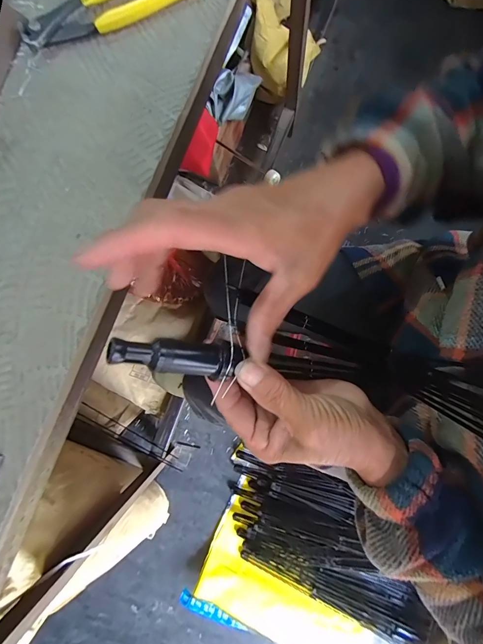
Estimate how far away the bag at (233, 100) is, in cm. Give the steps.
Edge pixels: (243, 71), (220, 125)
Real size ≈ 16.0 cm
Size in the image = sqrt((243 - 220)^2 + (125 - 71)^2) = 59 px
Focal length ≈ 330 px
Distance from the camera = focal length * real size / size in the image = 330 * 16.0 / 59 = 89.5 cm
